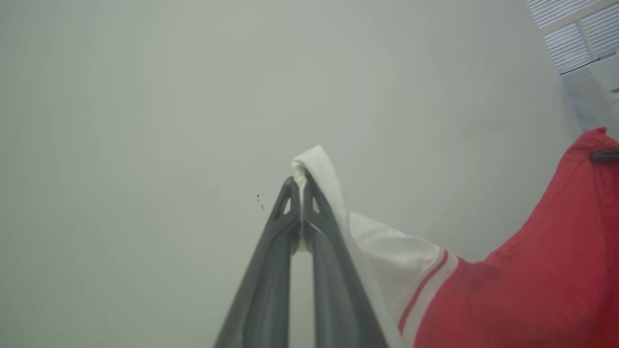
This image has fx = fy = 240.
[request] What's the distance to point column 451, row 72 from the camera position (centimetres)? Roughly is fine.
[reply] 53
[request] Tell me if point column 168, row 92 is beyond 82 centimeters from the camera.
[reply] no
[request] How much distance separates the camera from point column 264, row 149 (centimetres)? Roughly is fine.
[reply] 43
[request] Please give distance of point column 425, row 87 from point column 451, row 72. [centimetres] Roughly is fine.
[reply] 8
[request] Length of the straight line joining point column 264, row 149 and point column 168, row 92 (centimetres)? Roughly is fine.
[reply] 19
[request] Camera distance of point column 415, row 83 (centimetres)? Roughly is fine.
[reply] 51
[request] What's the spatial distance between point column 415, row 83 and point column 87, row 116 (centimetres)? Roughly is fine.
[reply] 62
